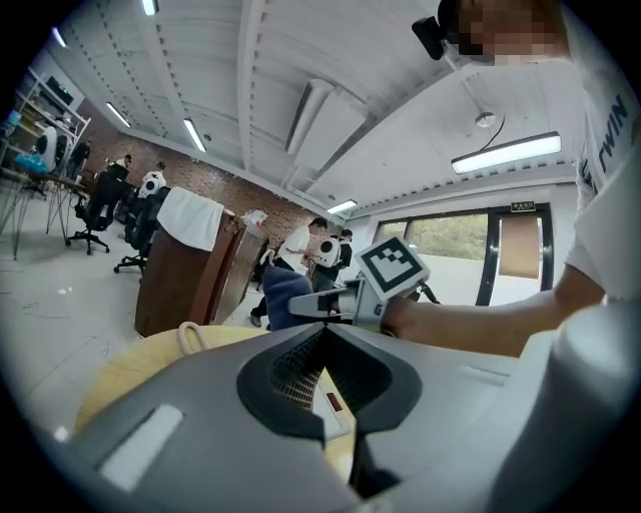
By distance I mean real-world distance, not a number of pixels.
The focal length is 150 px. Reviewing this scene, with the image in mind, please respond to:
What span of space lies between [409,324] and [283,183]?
13.629 feet

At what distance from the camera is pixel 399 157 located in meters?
1.916

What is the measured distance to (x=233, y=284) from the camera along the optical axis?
1098 millimetres

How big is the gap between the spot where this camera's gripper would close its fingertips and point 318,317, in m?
0.078

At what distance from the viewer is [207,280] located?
0.709 m

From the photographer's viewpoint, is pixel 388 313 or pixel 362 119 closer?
pixel 388 313

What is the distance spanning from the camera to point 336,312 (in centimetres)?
17.7

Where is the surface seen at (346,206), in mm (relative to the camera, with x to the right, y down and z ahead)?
(558, -984, 3294)

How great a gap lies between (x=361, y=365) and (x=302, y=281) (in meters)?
0.186

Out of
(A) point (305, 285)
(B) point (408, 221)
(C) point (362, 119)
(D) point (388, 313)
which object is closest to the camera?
(D) point (388, 313)

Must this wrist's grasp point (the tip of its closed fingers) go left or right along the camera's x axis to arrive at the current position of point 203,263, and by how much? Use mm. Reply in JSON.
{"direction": "left", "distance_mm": 576}

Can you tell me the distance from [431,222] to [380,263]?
3.108 metres

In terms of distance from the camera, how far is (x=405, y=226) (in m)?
2.991

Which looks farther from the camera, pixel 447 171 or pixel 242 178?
pixel 242 178

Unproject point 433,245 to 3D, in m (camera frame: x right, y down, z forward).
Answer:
(1.977, -0.080, 2.308)

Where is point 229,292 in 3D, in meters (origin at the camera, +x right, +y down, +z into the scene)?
(-0.715, 0.326, 1.053)

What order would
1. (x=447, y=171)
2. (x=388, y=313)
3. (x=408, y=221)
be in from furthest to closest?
(x=408, y=221), (x=447, y=171), (x=388, y=313)

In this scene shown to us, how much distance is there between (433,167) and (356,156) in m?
1.235

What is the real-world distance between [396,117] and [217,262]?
2092 mm

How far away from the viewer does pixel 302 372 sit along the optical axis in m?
0.078

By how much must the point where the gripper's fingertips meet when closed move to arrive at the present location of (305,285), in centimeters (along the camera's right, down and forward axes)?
(-3.3, 0.4, 13.4)

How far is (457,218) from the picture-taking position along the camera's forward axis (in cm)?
201.1

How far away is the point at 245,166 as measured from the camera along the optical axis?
3.445m

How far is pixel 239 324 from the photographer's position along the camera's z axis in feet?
4.814

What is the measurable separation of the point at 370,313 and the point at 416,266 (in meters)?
0.071

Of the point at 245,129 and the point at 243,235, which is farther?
the point at 245,129

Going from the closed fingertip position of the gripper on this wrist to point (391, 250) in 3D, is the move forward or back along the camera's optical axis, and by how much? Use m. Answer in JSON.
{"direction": "forward", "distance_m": 0.054}
